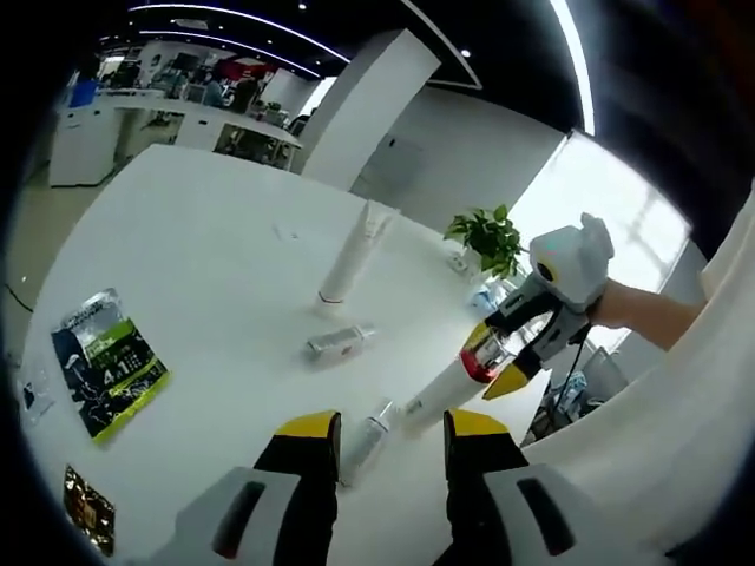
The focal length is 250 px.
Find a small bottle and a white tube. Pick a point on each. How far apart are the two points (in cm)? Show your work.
Small bottle: at (360, 451), depth ≈ 20.3 cm
White tube: at (375, 217), depth ≈ 29.3 cm
Gap in the image plane ≈ 24.3 cm
Depth gap = 29.3 − 20.3 = 9.0 cm
Distance = √(gap in the image plane² + depth gap²) = √(24.3² + 9.0²) = 25.9 cm
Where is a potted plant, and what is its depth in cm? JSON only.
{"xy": [484, 230], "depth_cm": 99.9}
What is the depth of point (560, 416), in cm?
115.0
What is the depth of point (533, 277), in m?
0.246
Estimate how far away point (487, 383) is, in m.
0.240
